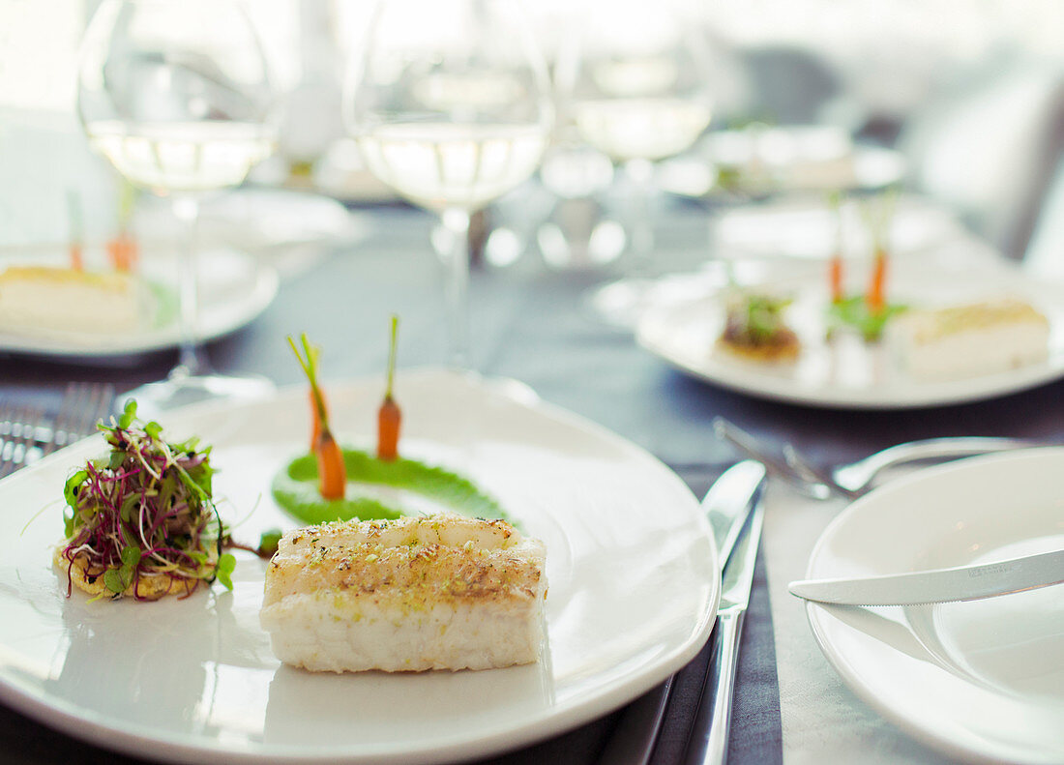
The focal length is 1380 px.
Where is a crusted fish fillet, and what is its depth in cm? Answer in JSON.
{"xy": [406, 596], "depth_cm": 44.8}
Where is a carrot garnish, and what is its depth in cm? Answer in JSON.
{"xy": [322, 430], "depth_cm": 56.2}
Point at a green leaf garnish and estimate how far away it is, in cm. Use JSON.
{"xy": [863, 316], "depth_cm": 78.6}
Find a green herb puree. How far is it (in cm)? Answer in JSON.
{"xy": [369, 500], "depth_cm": 56.2}
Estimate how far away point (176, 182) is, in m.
0.690
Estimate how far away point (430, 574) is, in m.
0.455
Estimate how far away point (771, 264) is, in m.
0.936
